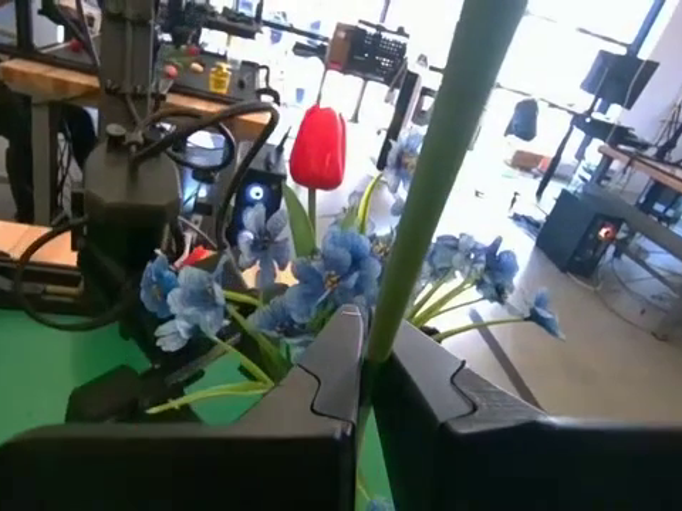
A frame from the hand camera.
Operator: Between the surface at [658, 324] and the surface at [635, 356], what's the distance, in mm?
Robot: 509 millimeters
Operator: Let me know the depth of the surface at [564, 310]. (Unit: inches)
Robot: That's 109.3 inches.
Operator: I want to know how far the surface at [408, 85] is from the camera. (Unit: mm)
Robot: Close to 3685 millimeters.
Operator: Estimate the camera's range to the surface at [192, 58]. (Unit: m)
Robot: Somewhere near 1.896 meters.
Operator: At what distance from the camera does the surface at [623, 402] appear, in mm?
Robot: It's about 2110 millimeters away.
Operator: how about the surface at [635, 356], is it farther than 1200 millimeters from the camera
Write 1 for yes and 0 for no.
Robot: 1
